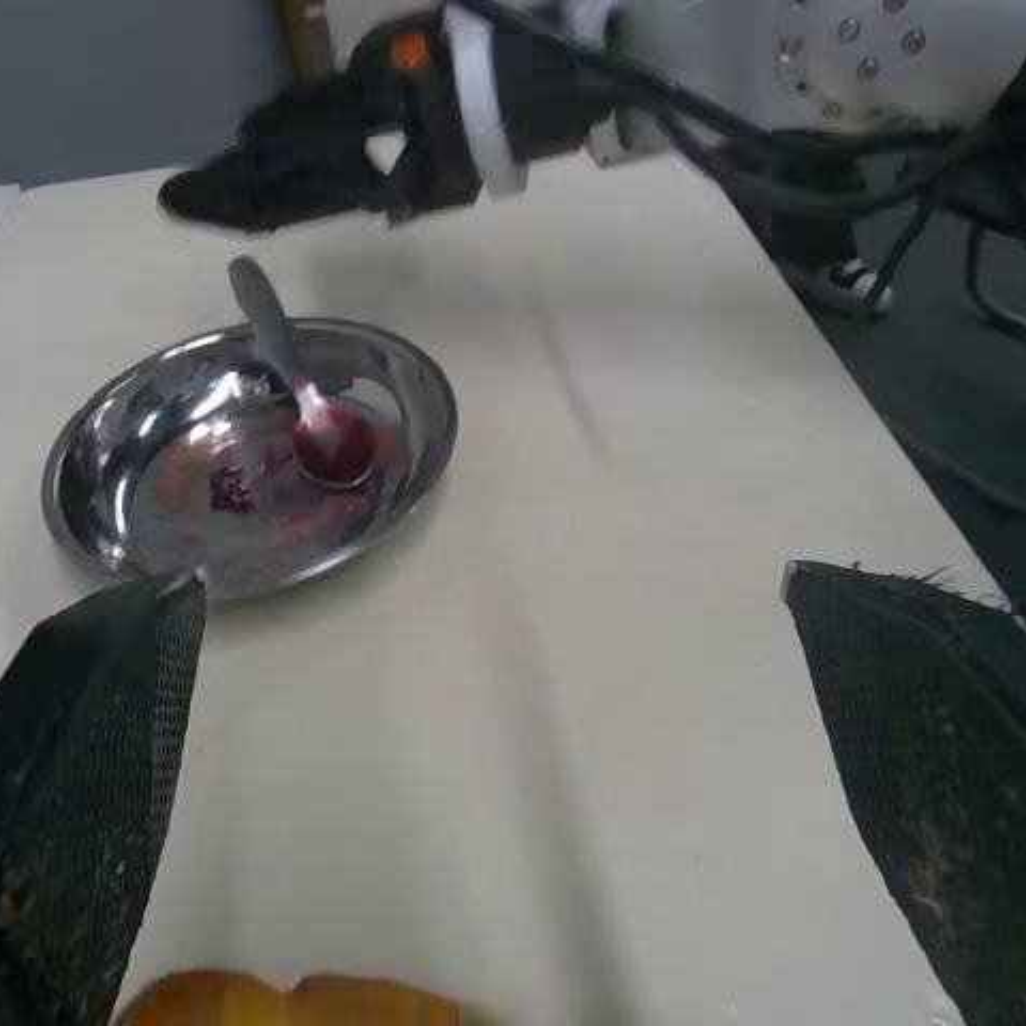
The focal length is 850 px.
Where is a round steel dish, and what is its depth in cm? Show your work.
Position in the image: (169, 475)
Edges: (54, 536), (445, 379)
Apparent span = sqrt((445 - 54)^2 + (536 - 379)^2) = 421 px
Actual span: about 13.7 cm
Depth = focal length * actual span / apparent span = 850 * 13.7 / 421 = 27.7 cm
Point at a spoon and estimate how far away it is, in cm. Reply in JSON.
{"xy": [332, 439], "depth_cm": 30.0}
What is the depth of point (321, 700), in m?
0.24
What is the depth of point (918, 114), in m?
0.23
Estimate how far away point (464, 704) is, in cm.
23.2
